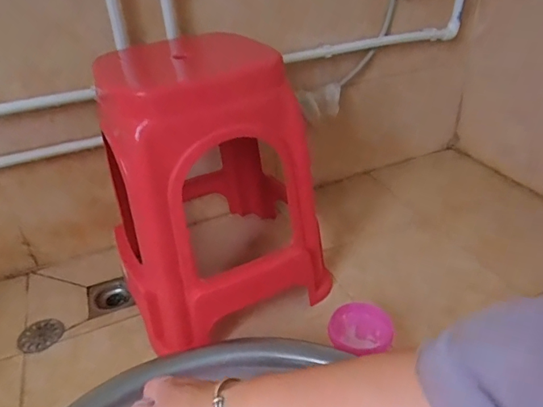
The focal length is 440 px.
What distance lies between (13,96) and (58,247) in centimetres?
35.2

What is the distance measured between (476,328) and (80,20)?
2.703 feet

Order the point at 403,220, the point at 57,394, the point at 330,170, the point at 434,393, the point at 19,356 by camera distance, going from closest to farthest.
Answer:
the point at 434,393 → the point at 57,394 → the point at 19,356 → the point at 403,220 → the point at 330,170

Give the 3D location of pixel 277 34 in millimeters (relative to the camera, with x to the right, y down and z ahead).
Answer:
(16, -439, 1140)

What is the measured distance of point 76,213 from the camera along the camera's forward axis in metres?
0.986

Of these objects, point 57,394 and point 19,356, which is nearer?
point 57,394

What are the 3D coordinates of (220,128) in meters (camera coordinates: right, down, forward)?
(-0.074, -0.109, 0.639)

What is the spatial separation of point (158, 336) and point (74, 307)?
0.253 meters

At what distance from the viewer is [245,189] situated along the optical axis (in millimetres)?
1107

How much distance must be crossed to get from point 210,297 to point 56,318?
382mm

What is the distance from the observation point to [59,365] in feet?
2.547

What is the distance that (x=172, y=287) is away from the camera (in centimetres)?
70.6

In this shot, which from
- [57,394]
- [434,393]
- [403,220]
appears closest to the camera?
[434,393]

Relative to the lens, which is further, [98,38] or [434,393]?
[98,38]

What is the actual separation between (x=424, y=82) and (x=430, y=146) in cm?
22.5

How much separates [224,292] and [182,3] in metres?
0.554

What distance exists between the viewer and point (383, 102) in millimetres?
1247

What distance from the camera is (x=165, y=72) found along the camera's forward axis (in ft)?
2.791

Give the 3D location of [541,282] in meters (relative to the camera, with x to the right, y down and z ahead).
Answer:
(0.543, 0.158, 0.878)

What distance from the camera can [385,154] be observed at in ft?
4.467

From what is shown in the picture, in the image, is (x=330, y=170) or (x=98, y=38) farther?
(x=330, y=170)

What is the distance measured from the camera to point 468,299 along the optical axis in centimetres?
85.1

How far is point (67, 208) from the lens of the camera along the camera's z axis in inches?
38.28
